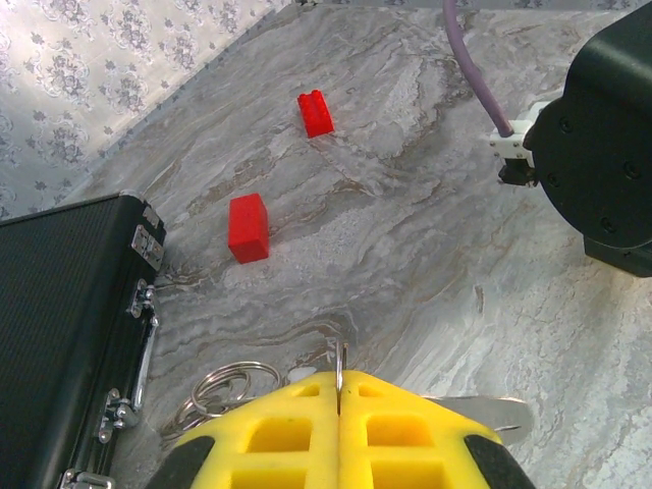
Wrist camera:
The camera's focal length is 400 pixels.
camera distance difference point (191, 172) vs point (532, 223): 144 mm
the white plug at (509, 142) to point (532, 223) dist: 122 mm
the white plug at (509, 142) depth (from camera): 241 mm
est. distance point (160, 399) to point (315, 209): 215 mm
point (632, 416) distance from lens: 239 mm
